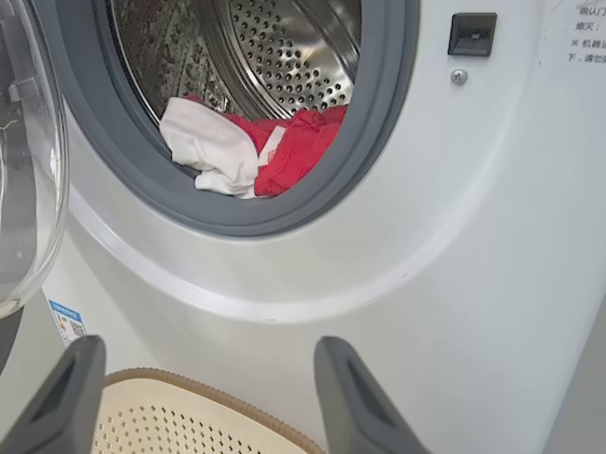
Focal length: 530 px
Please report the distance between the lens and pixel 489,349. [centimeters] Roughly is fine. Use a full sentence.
Pixel 489,349 sits 37cm from the camera.
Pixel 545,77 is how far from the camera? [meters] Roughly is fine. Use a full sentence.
Along the camera's viewing axis, pixel 545,77 is 0.29m out.
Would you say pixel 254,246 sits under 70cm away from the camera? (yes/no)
Yes
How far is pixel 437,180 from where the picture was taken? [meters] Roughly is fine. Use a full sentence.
In this image, the depth of pixel 437,180 is roughly 0.36m.
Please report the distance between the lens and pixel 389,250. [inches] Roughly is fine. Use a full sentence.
Relative to the camera, pixel 389,250 sits at a depth of 15in.
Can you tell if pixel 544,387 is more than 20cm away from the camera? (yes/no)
Yes
